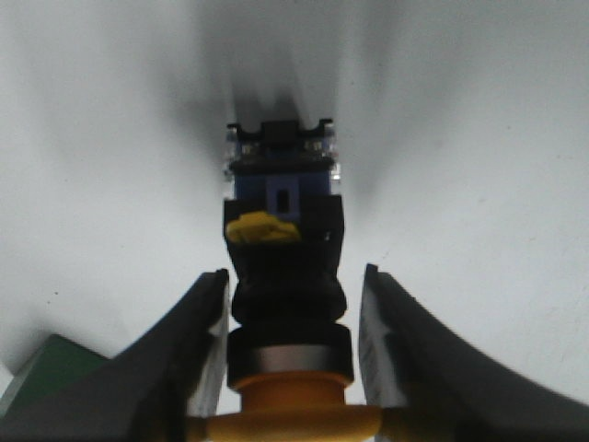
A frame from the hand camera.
[request] Could you estimate how far pixel (215, 112) is from the camera?
A) 134 mm
B) 199 mm
C) 296 mm
[reply] A
[request] please estimate depth for pixel (30, 296)
A) 774 mm
B) 187 mm
C) 92 mm
D) 381 mm
[reply] B
[request] Tell me how far into the scene pixel (295, 263) sits, measured from the camera.
A) 31 mm
B) 106 mm
C) 57 mm
[reply] B
[request] What's the distance to pixel (430, 332) from the camera position?
A) 159 mm
B) 308 mm
C) 43 mm
D) 83 mm
[reply] D
[request] distance camera pixel (331, 98)
A) 129 mm
B) 523 mm
C) 259 mm
[reply] A
[request] How far away does pixel (519, 385) sit from the point where this was shot?
A) 102 mm
B) 65 mm
[reply] B
[request] How far are pixel (295, 263) and pixel (30, 296) from each other?
A) 296 mm
B) 202 mm
C) 94 mm
D) 138 mm
[reply] D
[request] what is distance between pixel (215, 112) and pixel (519, 385)
A) 56 mm
B) 103 mm
[reply] B
